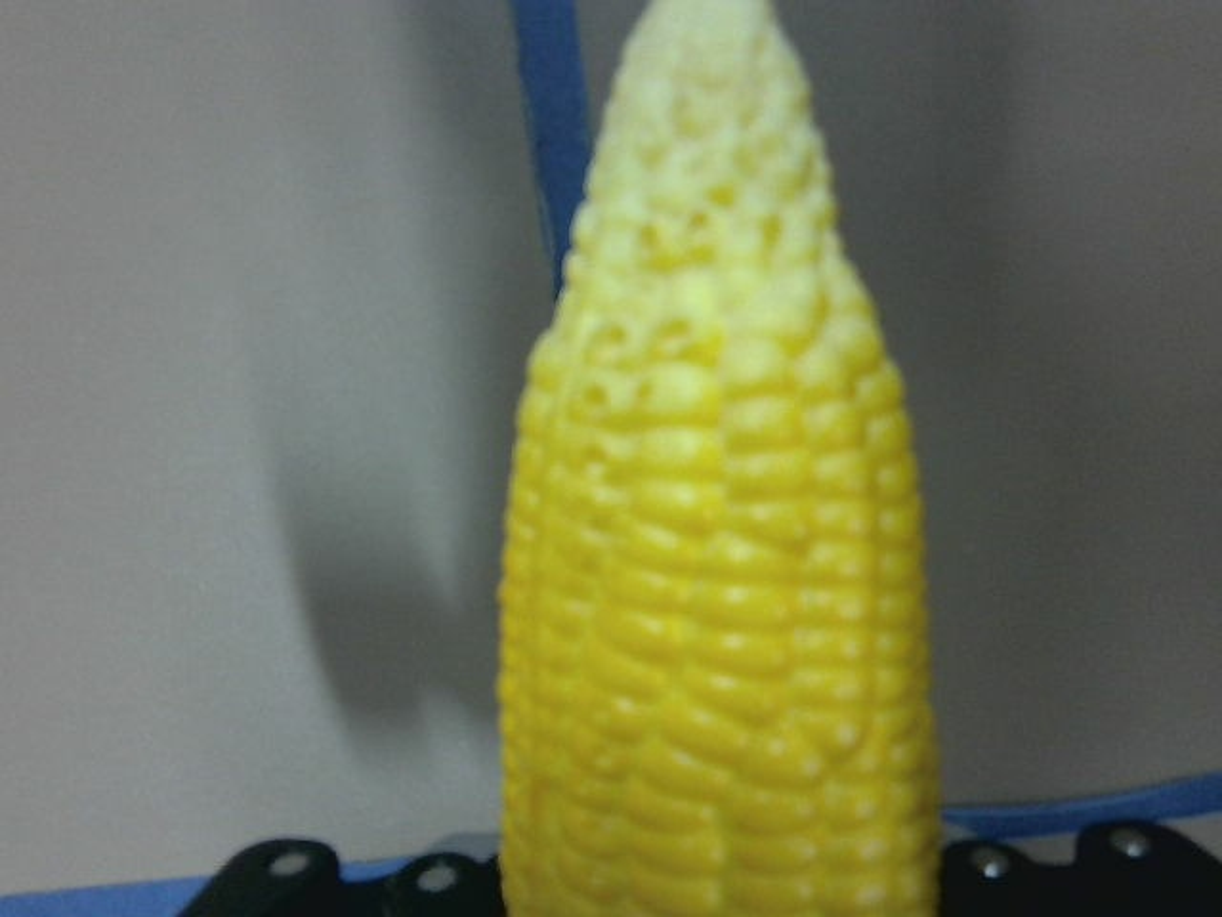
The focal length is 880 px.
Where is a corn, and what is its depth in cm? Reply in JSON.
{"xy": [718, 725], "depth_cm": 8.6}
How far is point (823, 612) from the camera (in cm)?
8.7
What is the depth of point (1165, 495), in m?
0.156
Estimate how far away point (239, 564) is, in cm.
16.0
